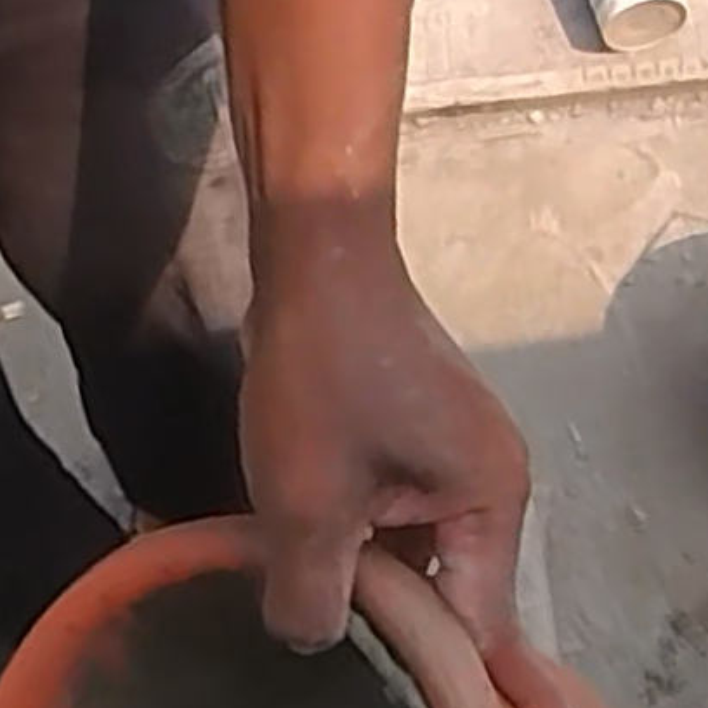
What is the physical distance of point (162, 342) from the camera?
757mm

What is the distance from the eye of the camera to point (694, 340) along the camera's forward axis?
3.843 ft

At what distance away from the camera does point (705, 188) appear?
1241 mm

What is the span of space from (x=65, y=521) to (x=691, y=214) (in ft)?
2.364

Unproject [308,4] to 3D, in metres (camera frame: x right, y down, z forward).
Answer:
(-0.013, -0.099, 0.344)

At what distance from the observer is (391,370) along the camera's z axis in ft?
1.101

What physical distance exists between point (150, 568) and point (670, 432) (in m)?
0.801

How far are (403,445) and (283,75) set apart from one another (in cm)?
10.9

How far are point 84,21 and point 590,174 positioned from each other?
0.808 metres

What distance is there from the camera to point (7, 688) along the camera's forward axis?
0.449 metres

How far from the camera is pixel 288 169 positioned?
1.130 feet

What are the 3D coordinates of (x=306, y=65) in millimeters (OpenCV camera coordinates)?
(-13, -81, 344)

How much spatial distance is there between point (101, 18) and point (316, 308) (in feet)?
0.960

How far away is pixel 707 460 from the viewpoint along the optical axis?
1107 mm

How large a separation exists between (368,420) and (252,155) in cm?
8.7

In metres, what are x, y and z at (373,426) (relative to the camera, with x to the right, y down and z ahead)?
(0.006, 0.019, 0.332)

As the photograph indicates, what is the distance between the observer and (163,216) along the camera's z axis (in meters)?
0.657

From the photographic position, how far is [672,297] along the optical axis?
119.8 cm
